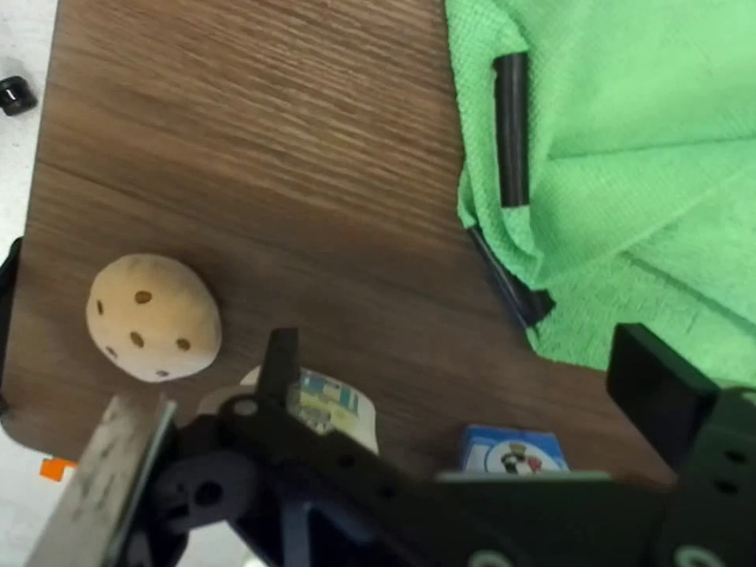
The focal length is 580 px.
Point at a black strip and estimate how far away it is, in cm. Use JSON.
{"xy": [512, 64], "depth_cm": 18.8}
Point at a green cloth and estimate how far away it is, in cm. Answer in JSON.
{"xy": [687, 231], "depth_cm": 21.3}
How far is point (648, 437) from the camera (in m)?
0.143
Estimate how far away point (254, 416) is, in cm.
11.2
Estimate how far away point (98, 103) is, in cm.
20.7
